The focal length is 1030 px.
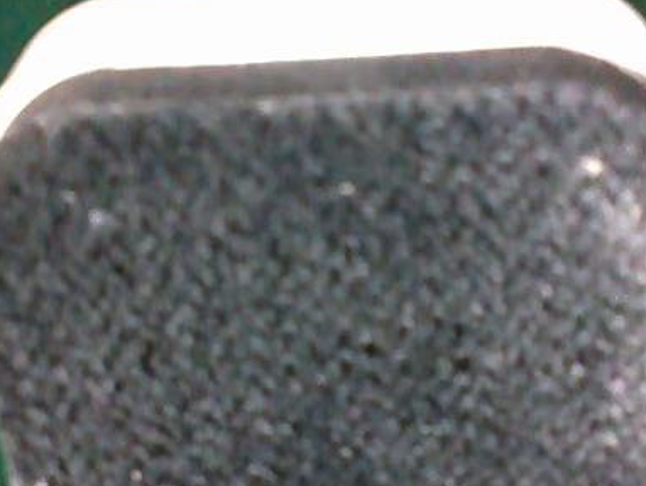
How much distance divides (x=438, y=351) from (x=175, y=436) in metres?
0.02

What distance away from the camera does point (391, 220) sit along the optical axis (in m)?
0.07

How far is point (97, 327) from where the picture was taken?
7.1 cm

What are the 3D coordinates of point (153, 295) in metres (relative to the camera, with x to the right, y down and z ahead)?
(-0.012, 0.004, 0.070)

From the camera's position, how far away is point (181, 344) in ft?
0.23

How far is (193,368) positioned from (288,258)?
11 mm

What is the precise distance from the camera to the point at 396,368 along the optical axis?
72 mm

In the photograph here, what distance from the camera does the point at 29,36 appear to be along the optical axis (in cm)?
26.8

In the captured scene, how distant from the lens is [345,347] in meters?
0.07

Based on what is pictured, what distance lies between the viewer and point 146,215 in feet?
0.22

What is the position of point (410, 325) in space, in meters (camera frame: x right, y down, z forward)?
(0.006, 0.006, 0.071)

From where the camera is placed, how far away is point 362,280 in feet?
0.23

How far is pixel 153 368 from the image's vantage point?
0.237ft

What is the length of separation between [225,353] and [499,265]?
0.065ft

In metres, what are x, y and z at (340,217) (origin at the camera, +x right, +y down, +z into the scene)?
(0.001, -0.002, 0.068)
